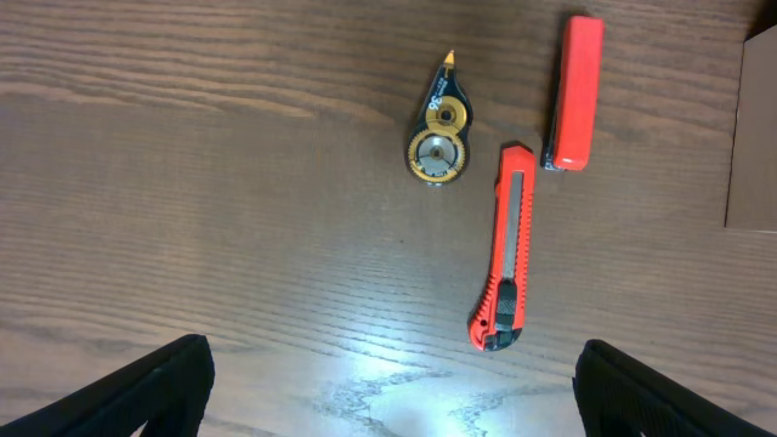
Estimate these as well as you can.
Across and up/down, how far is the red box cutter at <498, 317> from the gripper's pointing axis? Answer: Right: 3.0 inches and down: 4.5 inches
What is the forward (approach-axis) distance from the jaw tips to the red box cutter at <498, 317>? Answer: About 6.0 inches
